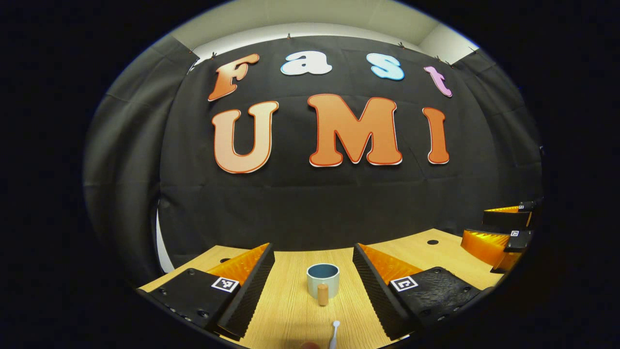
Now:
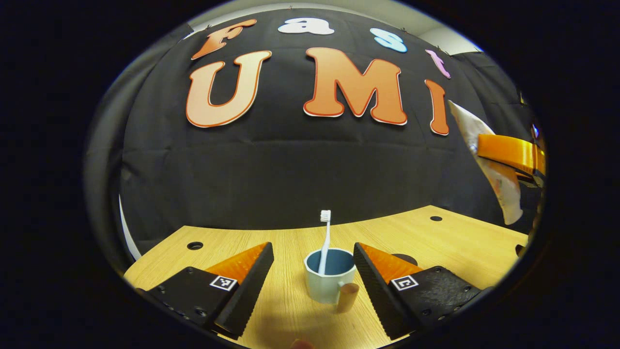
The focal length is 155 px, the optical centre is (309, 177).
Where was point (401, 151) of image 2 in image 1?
[402, 188]
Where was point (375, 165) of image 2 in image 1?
[374, 204]
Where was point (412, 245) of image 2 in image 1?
hidden
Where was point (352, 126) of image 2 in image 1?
[351, 171]
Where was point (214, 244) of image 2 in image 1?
hidden
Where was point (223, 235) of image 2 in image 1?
hidden
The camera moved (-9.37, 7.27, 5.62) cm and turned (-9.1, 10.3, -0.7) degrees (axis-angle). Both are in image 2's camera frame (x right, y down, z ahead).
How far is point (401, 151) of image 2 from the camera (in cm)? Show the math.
In image 1: (402, 188)
Lens distortion: too large to triangulate
Estimated depth ≈ 50.6 cm
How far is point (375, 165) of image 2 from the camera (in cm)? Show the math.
In image 1: (374, 204)
Lens distortion: too large to triangulate
Estimated depth ≈ 49.3 cm
